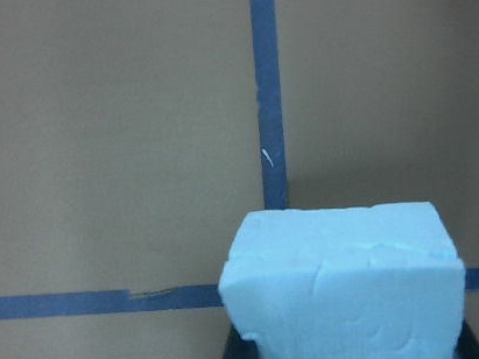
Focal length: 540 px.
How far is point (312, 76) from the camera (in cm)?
21.9
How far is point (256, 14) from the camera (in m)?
0.217
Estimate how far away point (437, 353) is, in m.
0.129
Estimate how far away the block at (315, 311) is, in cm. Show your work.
Actual size ≈ 5.6 cm
Endpoints: (227, 311), (462, 311)
Apparent size = 462 - 227 = 235 px
Depth = focal length * actual size / apparent size = 540 * 5.6 / 235 = 12.9 cm
